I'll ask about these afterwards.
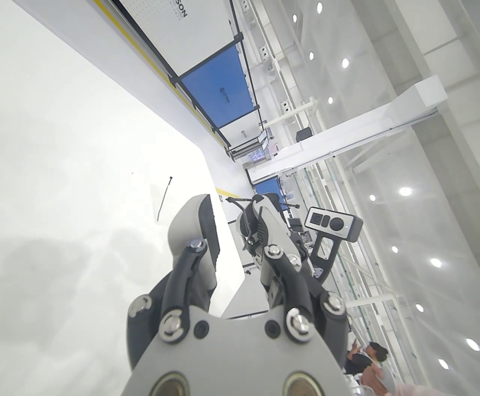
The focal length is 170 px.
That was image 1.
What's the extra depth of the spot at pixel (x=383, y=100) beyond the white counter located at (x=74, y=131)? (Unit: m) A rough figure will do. Roughly 2.5 m.
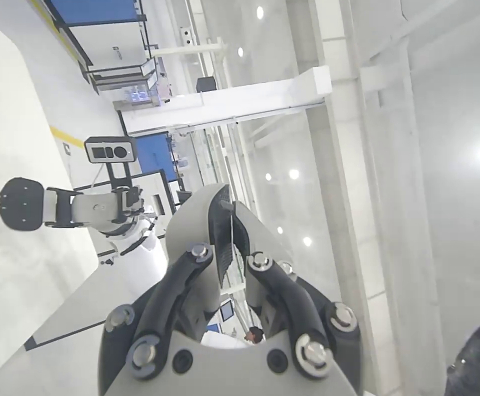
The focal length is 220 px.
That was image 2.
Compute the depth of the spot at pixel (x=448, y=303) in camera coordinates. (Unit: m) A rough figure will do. Roughly 2.9 m.
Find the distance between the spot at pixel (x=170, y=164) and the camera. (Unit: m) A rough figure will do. Roughly 3.4 m.
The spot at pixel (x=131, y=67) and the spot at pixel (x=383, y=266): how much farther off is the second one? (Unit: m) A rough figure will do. Roughly 1.3 m.
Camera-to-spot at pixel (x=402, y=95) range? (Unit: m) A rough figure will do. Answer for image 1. Roughly 2.3 m.
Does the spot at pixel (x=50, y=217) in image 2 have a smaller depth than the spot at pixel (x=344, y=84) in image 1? Yes.
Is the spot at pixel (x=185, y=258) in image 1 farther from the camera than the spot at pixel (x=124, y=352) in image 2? Yes.
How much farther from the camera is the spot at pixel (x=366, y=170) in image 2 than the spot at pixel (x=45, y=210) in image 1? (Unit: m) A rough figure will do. 3.1 m.
